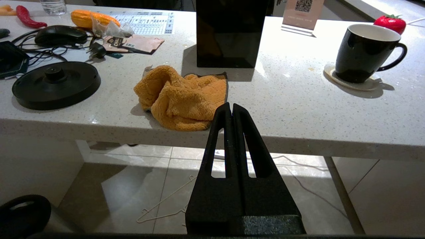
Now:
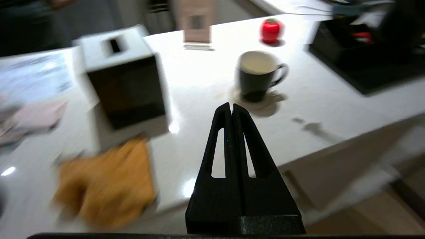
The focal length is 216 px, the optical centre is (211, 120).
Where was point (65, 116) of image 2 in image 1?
[160, 49]
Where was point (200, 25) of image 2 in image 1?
[307, 7]
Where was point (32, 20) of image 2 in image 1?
out of view
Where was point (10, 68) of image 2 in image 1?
[133, 14]
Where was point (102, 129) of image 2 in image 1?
[188, 63]
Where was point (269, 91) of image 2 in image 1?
[372, 79]
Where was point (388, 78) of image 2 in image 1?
out of view
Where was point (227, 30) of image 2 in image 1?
[332, 24]
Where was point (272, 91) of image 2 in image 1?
[376, 79]
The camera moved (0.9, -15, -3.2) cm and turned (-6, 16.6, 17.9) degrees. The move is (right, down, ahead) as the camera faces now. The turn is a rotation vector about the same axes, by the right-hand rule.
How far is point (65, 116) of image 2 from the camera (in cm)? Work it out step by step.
Same point in image 1: (160, 49)
Lens distortion: small
Corrected for the turn = (160, 49) rotated by (6, -16.6, -17.9) degrees = (56, 45)
Shift in y = 45 - 116 = -71 px
Pixels from centre = 45 - 120 = -75 px
Depth = (focal length * move down - pixels from centre * move ahead) / shift = (216 * (-15) - (-75) * (-3.2)) / (-71) = (-3240 - 240) / (-71) = -3480 / (-71) = 49.0 cm
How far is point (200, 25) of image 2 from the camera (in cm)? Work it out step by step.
Same point in image 1: (307, 7)
Lens distortion: small
Corrected for the turn = (307, 7) rotated by (6, -16.6, -17.9) degrees = (202, -31)
Shift in y = -31 - 25 = -56 px
Pixels from centre = -31 - 120 = -151 px
Depth = (focal length * move down - pixels from centre * move ahead) / shift = (216 * (-15) - (-151) * (-3.2)) / (-56) = (-3240 - 483.2) / (-56) = -3723.2 / (-56) = 66.5 cm
